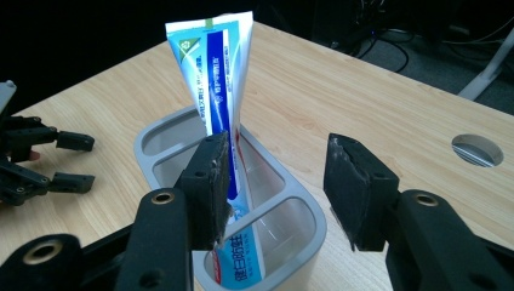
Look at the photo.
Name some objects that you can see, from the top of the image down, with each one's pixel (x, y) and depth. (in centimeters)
1. blue toothpaste tube: [211, 55], 16.6 cm
2. gray plastic organizer: [290, 223], 16.2 cm

